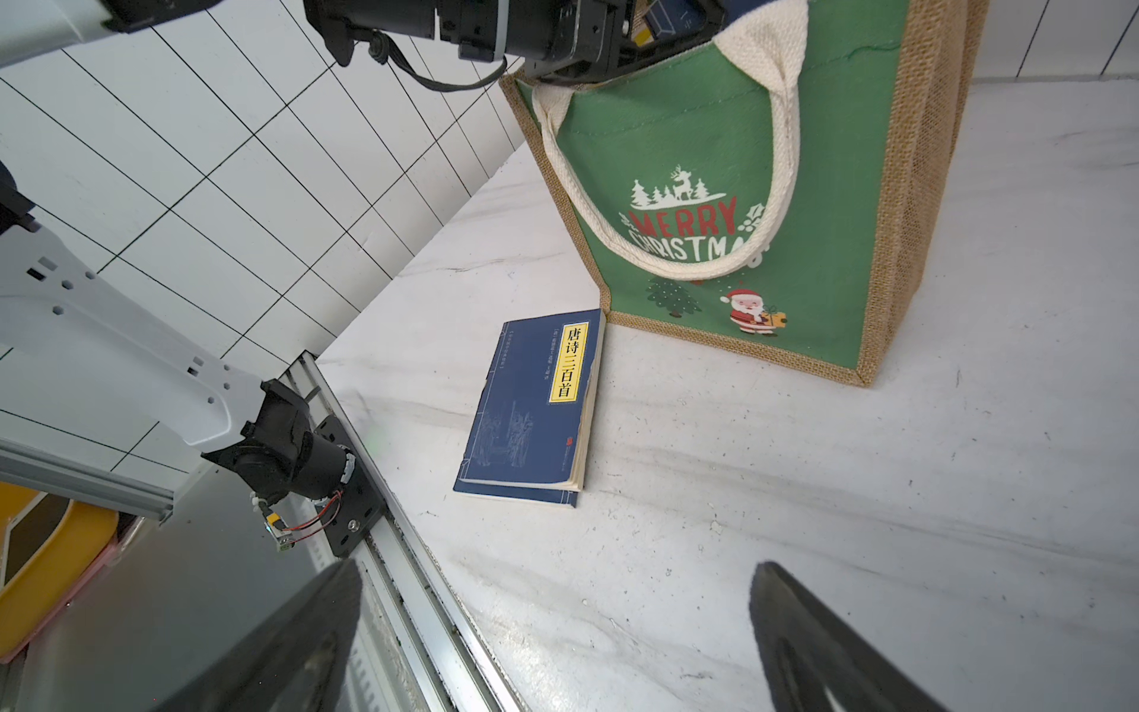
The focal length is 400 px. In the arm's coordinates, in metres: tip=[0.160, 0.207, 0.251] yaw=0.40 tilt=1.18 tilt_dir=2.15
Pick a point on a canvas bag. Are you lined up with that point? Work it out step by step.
Canvas bag: at (801, 153)
Where the gripper would land if it went straight down: (693, 659)
Offset right in the image: about 0.123 m
Offset up in the image: about 0.197 m
Image right, in the arm's axes = (cos(yaw), sin(yaw)) = (cos(0.40), sin(0.40)) = (0.921, 0.389)
Image up, in the arm's axes = (-sin(yaw), cos(yaw)) = (-0.389, 0.921)
Move = offset right * image right + offset up * image up = 0.123 * (0.921, 0.389) + 0.197 * (-0.389, 0.921) = (0.037, 0.229) m
Target = tip + move = (0.160, 0.207) + (0.037, 0.229) = (0.197, 0.436) m
Distance to move = sqrt(0.037^2 + 0.229^2) = 0.232 m
Lined up (within 0.02 m)? 0.232 >= 0.02, so no
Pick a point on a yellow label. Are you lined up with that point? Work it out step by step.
Yellow label: at (570, 362)
Where the gripper would land if it went straight down: (693, 659)
Offset right in the image: about -0.072 m
Offset up in the image: about 0.233 m
Image right, in the arm's axes = (cos(yaw), sin(yaw)) = (cos(0.40), sin(0.40)) = (0.921, 0.389)
Image up, in the arm's axes = (-sin(yaw), cos(yaw)) = (-0.389, 0.921)
Move = offset right * image right + offset up * image up = -0.072 * (0.921, 0.389) + 0.233 * (-0.389, 0.921) = (-0.157, 0.187) m
Target = tip + move = (0.160, 0.207) + (-0.157, 0.187) = (0.003, 0.394) m
Distance to move = sqrt((-0.157)^2 + 0.187^2) = 0.244 m
Lined up (within 0.02 m)? 0.244 >= 0.02, so no
